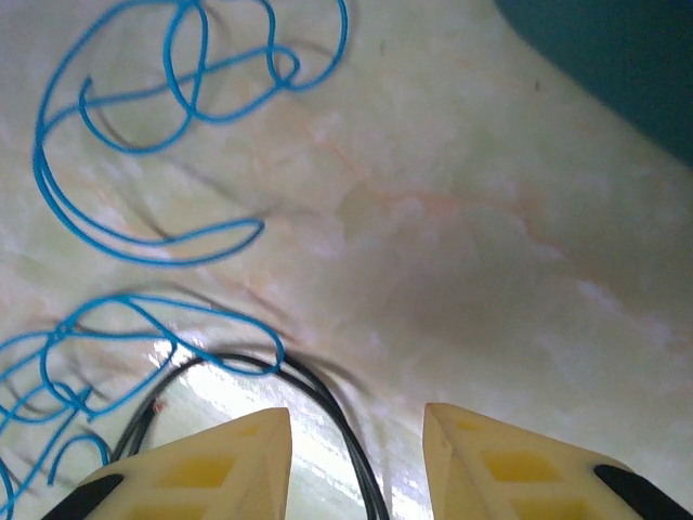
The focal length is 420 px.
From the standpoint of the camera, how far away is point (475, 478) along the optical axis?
0.061 m

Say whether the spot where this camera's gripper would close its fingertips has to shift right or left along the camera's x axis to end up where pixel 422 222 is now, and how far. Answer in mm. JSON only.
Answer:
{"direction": "right", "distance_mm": 23}

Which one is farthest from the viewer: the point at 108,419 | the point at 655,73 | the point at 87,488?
the point at 108,419

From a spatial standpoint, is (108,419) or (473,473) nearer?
(473,473)

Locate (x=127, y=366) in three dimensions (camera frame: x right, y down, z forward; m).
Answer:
(-0.081, 0.039, 0.153)

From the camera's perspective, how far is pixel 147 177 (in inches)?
5.92

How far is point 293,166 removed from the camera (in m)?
0.146

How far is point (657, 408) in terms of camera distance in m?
0.137

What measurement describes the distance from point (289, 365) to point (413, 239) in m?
0.061

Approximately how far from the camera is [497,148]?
13.9cm

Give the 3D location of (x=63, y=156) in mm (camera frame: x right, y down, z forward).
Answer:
(-105, -38, 153)

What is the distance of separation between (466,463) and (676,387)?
0.374ft

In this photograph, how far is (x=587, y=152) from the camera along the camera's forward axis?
0.137 m

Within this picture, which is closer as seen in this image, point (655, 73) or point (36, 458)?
point (655, 73)

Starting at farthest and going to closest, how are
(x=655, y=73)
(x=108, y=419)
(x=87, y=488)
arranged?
(x=108, y=419) > (x=655, y=73) > (x=87, y=488)

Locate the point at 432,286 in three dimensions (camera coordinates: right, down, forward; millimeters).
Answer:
(28, 9, 142)

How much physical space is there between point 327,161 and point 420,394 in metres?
0.086

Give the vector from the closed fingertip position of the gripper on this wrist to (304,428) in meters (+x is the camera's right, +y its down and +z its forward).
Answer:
(-0.017, 0.022, 0.055)

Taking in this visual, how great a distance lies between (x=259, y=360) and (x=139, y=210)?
0.226 ft

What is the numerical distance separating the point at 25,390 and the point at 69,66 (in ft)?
0.397

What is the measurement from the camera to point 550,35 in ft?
0.447

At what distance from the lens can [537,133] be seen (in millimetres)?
138

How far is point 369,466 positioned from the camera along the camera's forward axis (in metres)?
0.144

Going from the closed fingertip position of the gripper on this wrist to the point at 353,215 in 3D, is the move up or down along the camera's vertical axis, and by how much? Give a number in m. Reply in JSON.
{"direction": "up", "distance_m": 0.052}

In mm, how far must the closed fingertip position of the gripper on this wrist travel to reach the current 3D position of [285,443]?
16

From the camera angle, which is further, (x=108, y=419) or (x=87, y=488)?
(x=108, y=419)

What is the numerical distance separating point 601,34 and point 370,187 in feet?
0.293
